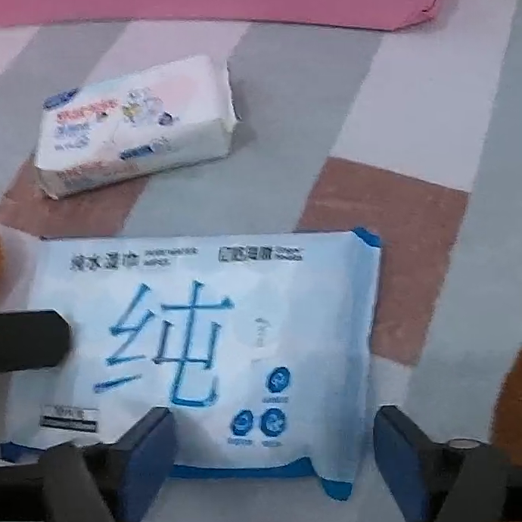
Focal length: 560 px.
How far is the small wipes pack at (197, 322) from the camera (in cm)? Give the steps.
Actual size ≈ 7.4 cm
Edges: (180, 475), (208, 238)
Size in the image = √((208 - 180)² + (475 - 238)²) = 239 px
Depth = focal length × actual size / size in the image = 560 × 7.4 / 239 = 17.3 cm
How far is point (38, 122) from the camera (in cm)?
23.9
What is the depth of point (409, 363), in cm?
16.7
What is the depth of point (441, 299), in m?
0.174
